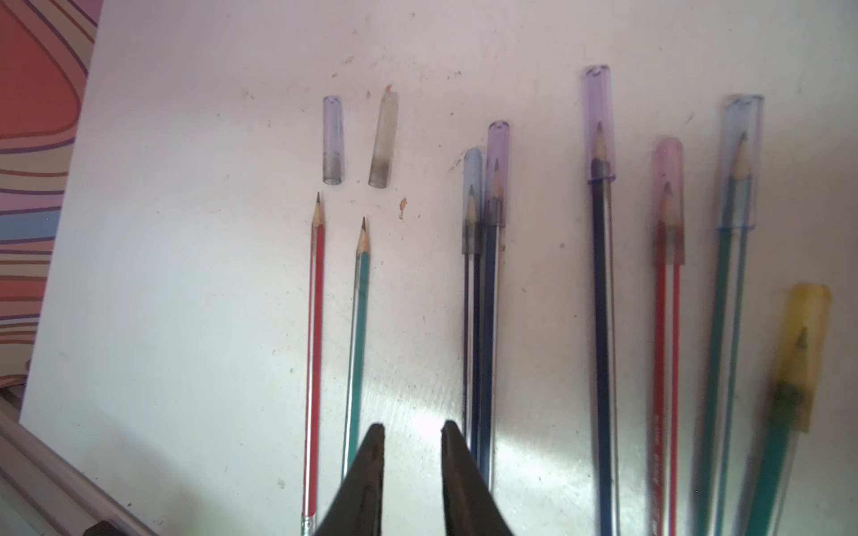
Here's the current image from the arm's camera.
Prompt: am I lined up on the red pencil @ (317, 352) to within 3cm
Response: nope

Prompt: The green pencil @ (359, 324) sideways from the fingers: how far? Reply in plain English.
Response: About 3.2cm left, I think.

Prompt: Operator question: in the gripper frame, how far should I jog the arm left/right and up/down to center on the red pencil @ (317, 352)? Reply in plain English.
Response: You'd move 5.7cm left and 3.0cm down.

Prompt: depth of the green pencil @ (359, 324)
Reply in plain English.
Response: The depth is 16.5cm.

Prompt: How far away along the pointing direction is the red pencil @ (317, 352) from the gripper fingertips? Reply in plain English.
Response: Approx. 7.1cm.

